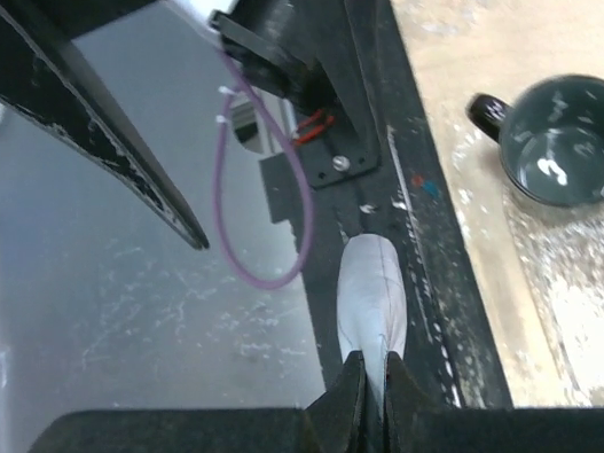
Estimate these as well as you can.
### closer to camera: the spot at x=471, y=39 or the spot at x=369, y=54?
The spot at x=369, y=54.

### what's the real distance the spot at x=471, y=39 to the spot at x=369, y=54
33.0cm.

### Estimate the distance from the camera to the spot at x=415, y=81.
45.3cm.

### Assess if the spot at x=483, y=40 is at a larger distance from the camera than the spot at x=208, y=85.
Nope.

